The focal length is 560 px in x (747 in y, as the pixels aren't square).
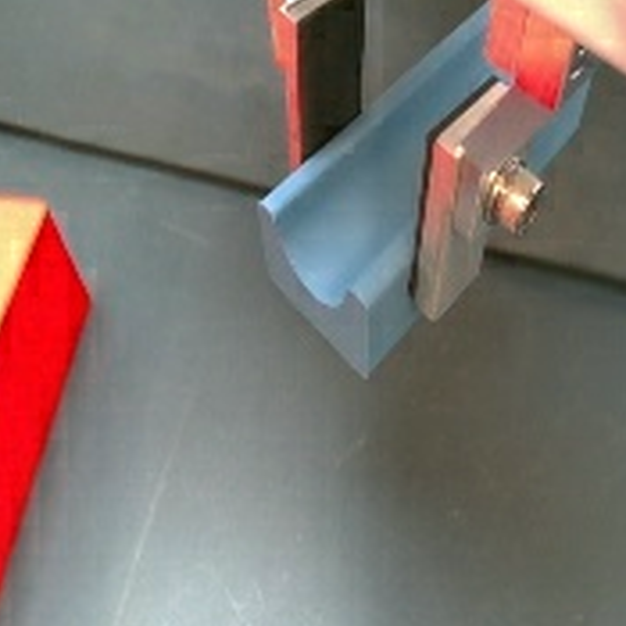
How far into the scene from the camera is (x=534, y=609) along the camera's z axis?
7.81 inches

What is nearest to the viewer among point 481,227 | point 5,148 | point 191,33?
point 481,227

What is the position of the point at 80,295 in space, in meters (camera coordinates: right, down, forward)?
(-0.106, -0.006, 0.263)

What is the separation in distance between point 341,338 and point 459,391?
0.390 feet

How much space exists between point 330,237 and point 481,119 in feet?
0.155

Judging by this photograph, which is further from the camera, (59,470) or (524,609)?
(59,470)

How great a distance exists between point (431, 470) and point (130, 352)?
139 mm

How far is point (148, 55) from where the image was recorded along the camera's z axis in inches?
11.61

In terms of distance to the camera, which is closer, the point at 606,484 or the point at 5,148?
the point at 606,484

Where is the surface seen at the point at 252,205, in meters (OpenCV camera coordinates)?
(-0.031, -0.042, 0.295)

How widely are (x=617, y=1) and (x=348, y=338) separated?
0.083 meters

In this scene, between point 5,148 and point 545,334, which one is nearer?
point 545,334

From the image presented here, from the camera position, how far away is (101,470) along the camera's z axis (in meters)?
0.233

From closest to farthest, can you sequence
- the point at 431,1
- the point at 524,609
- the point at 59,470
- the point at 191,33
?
the point at 524,609 → the point at 59,470 → the point at 431,1 → the point at 191,33

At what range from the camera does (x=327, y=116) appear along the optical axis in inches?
5.65

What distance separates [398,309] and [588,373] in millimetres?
149

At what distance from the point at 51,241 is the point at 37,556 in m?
0.095

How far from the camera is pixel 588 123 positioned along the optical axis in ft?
0.805

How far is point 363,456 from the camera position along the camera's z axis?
9.03 inches

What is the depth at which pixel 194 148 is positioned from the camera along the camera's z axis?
29.7cm

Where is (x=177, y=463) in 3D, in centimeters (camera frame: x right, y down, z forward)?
(-5.6, 4.6, 23.3)

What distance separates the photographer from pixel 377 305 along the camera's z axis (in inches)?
5.00

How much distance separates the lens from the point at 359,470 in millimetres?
227
